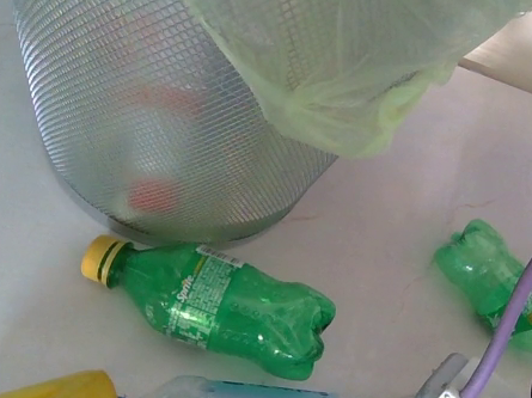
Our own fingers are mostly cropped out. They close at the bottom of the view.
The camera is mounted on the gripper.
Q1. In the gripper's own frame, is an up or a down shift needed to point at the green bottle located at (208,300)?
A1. Down.

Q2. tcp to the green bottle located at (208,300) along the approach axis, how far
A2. 16.2 cm.

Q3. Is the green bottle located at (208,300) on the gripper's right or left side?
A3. Left.

